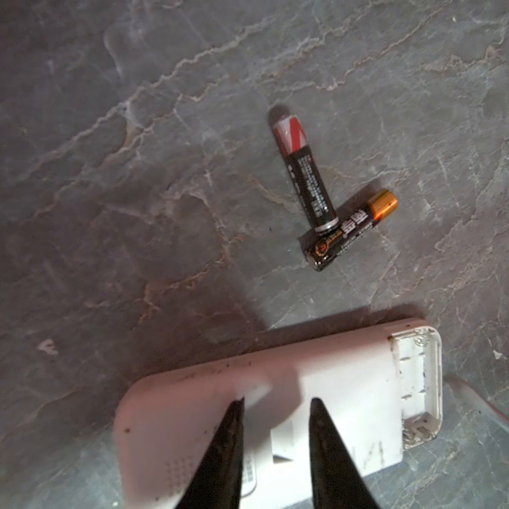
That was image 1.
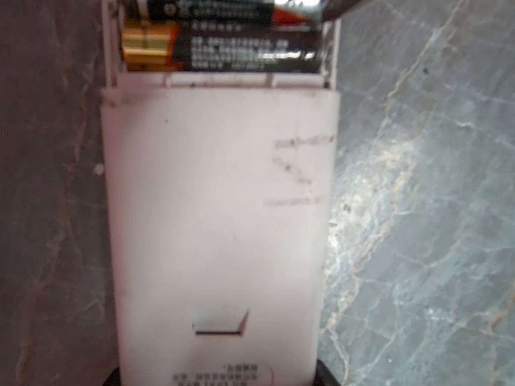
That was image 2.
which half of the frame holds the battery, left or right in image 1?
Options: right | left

right

